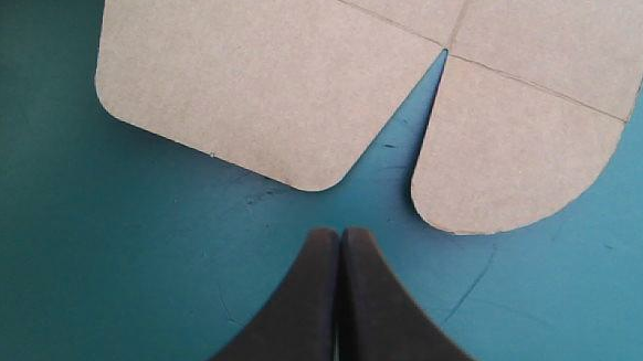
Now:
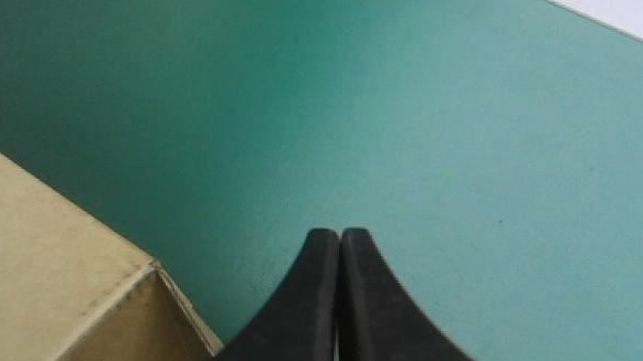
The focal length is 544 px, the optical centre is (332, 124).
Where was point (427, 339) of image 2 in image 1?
on the gripper
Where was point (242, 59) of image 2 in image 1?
out of view
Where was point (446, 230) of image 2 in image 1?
out of view
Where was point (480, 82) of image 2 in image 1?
out of view
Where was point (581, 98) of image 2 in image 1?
out of view
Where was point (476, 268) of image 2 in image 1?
out of view
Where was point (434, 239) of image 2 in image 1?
out of view
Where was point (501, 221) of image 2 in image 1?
out of view
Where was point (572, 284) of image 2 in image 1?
out of view
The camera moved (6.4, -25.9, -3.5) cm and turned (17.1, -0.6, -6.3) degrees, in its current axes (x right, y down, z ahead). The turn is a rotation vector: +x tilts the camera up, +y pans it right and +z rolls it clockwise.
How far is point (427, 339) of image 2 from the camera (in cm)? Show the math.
Match in image 1: it moves with the camera, so can't triangulate
Depth by eye ~ 7.8 cm
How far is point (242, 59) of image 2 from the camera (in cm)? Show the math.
Match in image 1: out of view, so can't triangulate
Depth by eye ~ 48.2 cm
